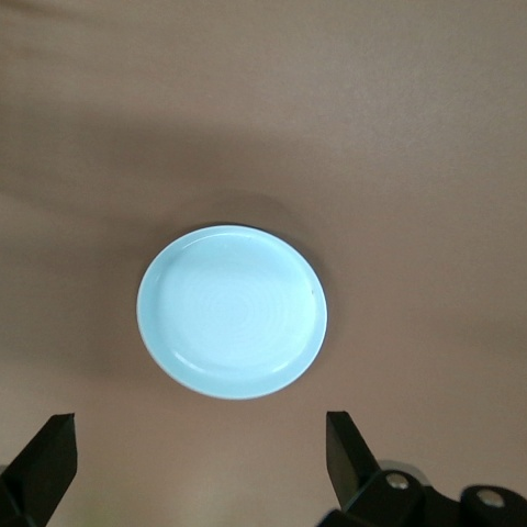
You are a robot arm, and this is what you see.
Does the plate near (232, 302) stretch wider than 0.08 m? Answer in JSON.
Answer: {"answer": true}
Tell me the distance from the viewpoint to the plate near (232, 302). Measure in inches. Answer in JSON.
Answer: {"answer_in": 16.7}
